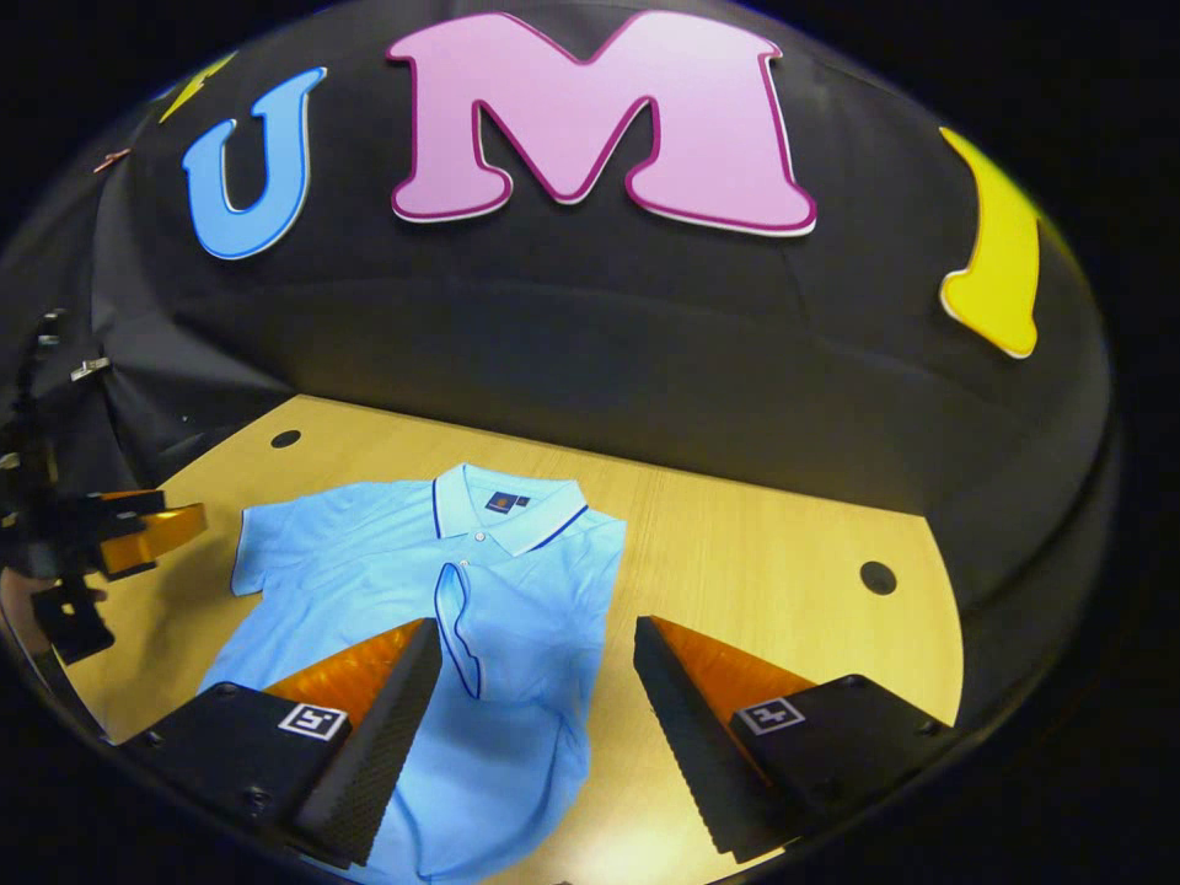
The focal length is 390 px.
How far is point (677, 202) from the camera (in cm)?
22.6
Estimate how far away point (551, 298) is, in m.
0.336
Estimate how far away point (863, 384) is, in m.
0.273
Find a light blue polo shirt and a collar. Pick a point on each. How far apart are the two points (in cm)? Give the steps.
Light blue polo shirt: pixel (477, 548), depth: about 37.0 cm
Collar: pixel (532, 526), depth: about 39.1 cm
Gap in the image plane: about 5.8 cm
Depth gap = 39.1 - 37.0 = 2.1 cm
Distance = sqrt(gap in the image plane^2 + depth gap^2) = sqrt(5.8^2 + 2.1^2) = 6.2 cm
